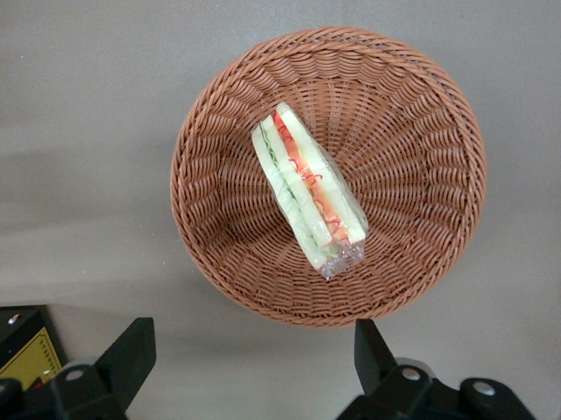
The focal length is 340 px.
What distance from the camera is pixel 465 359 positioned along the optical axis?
1.483 ft

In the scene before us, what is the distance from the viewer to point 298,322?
0.371 metres

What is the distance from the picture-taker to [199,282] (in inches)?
16.56

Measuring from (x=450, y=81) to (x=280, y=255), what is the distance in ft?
0.778

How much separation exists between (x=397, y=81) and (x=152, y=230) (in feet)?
0.997

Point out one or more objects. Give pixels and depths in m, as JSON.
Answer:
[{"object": "round reddish-brown woven wicker basket", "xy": [403, 175], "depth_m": 0.348}, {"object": "yellow label", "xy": [26, 349], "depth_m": 0.402}, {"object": "brown table", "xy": [87, 130], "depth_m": 0.356}]

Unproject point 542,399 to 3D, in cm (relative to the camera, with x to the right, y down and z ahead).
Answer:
(36.1, 25.8, 47.3)

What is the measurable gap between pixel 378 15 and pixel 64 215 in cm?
39.7

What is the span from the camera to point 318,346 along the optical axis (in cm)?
45.2

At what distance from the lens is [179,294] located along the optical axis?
42.8 centimetres

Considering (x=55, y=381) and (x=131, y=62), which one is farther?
(x=131, y=62)

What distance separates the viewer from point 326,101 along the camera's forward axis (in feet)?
1.064

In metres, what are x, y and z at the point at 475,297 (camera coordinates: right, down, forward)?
(0.238, 0.103, 0.417)

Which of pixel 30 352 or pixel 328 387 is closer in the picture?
pixel 30 352

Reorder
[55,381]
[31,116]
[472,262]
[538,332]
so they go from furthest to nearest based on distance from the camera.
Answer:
[538,332]
[472,262]
[31,116]
[55,381]

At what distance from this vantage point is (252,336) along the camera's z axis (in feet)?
1.474

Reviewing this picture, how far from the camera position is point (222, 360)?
46.6cm

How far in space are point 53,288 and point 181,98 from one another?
0.297 metres
